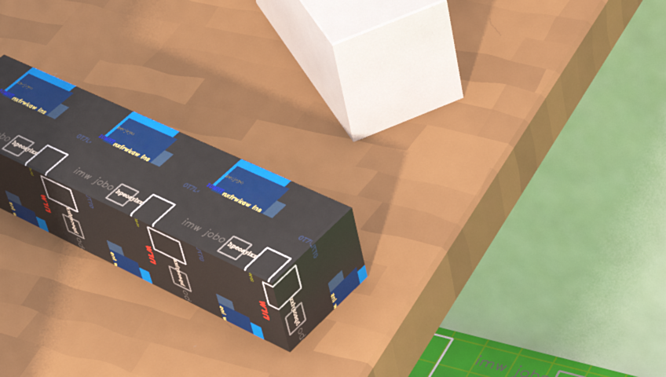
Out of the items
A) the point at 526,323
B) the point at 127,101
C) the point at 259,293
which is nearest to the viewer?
the point at 259,293

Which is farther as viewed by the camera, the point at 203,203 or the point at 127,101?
the point at 127,101

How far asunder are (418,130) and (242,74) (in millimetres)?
92

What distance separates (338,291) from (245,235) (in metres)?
0.043

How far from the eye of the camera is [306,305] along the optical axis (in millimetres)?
842

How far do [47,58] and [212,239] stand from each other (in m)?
0.200

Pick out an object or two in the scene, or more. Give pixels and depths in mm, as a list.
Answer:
- box [173, 208]: 859 mm

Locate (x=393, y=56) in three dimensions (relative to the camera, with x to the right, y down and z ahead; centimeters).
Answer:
(2.4, -5.3, 91.0)

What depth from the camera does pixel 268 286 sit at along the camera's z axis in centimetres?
82.3

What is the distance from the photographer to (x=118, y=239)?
0.881 metres

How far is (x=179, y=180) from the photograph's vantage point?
2.857ft

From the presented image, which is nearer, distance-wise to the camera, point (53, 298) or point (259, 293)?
point (259, 293)

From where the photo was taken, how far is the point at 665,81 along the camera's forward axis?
5.936 ft

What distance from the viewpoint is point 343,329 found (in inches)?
33.45

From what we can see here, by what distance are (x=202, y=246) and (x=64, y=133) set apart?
97mm

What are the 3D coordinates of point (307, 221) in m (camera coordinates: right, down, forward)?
(-0.009, 0.012, 0.841)

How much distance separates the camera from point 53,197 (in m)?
0.895

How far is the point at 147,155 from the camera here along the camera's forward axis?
2.905 ft
